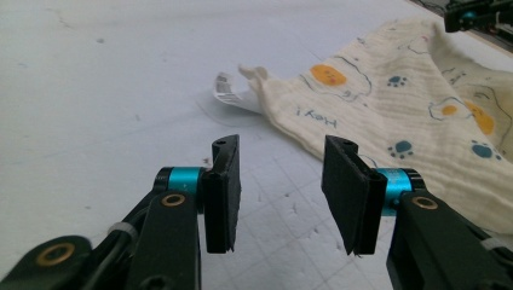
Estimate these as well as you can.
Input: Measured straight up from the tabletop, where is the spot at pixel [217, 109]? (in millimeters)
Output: 0
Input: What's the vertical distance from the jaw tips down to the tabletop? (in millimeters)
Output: 45
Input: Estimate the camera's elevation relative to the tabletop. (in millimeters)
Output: 132
